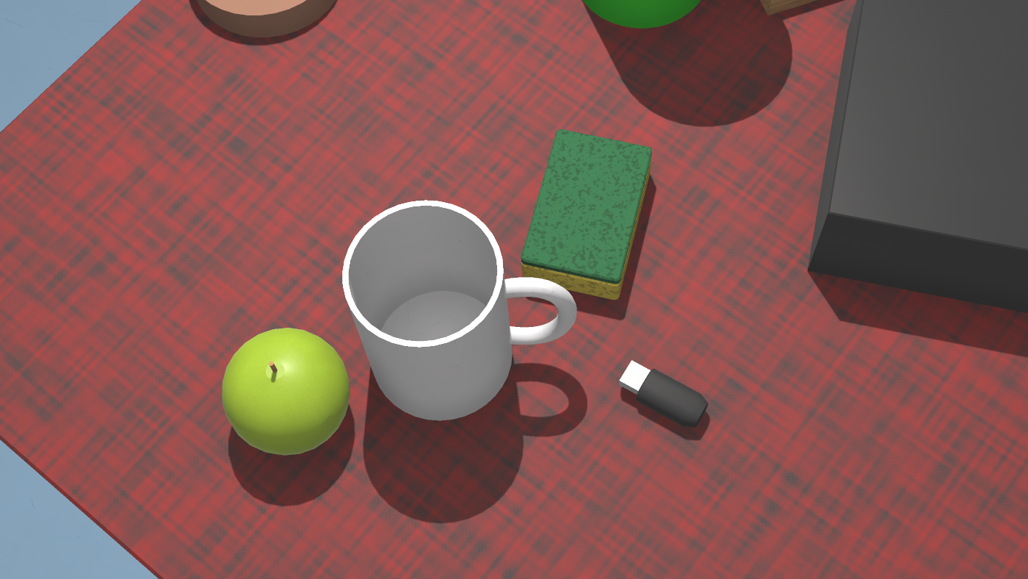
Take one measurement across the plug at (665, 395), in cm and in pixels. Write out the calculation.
Real size ≈ 4.9 cm
Edges: (624, 373), (702, 416)
Size in pixels = sqrt((702 - 624)^2 + (416 - 373)^2) = 89 px
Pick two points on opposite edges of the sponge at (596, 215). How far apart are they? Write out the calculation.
Real size ≈ 5.9 cm
Edges: (537, 200), (636, 225)
Size in pixels = sqrt((636 - 537)^2 + (225 - 200)^2) = 102 px
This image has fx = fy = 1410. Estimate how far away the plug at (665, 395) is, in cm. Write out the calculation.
Depth = focal length * real size / size in pixels = 1410 * 4.9 / 89 = 77.6 cm
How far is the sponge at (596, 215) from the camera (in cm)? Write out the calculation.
Depth = focal length * real size / size in pixels = 1410 * 5.9 / 102 = 81.6 cm
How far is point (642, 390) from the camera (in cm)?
77.5
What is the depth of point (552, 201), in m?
0.810
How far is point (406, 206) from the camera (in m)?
0.720
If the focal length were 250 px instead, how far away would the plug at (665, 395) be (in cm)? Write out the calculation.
Depth = focal length * real size / size in pixels = 250 * 4.9 / 89 = 13.8 cm
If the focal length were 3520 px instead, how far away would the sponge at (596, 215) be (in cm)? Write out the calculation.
Depth = focal length * real size / size in pixels = 3520 * 5.9 / 102 = 203.6 cm
